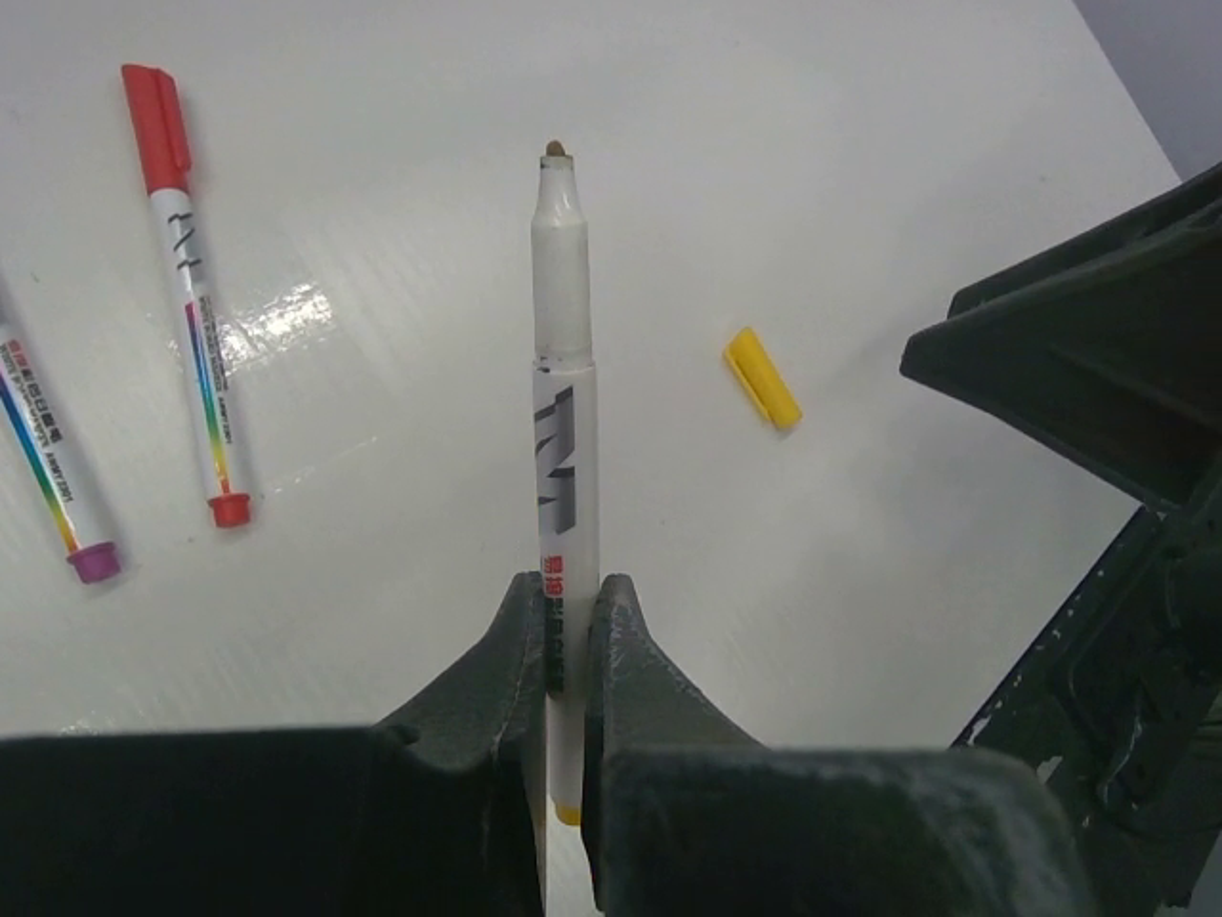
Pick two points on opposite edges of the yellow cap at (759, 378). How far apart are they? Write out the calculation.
Real size ≈ 4.2 cm
Endpoints: (733, 336), (791, 429)
Size in the image = √((791 − 733)² + (429 − 336)²) = 110 px
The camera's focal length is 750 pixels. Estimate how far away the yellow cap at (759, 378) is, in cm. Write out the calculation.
Depth = focal length × real size ÷ size in the image = 750 × 4.2 ÷ 110 = 28.6 cm
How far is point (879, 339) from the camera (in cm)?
32.8
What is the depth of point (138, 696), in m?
0.189
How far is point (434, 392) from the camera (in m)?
0.239
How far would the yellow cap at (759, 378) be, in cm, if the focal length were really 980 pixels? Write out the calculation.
Depth = focal length × real size ÷ size in the image = 980 × 4.2 ÷ 110 = 37.4 cm
